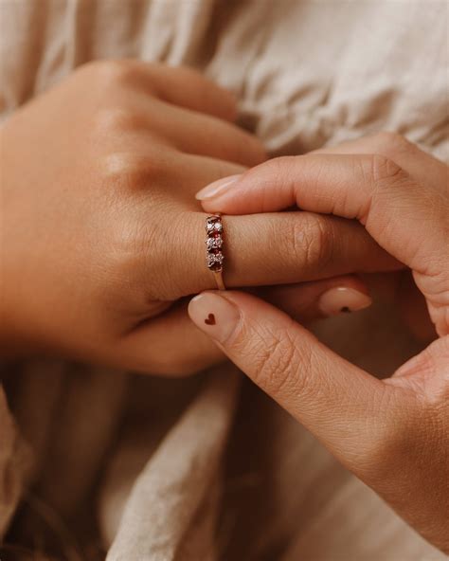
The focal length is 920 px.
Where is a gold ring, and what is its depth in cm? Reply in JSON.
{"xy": [215, 247], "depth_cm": 23.2}
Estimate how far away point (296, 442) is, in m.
0.30
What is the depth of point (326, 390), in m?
0.23
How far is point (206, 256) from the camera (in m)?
0.23
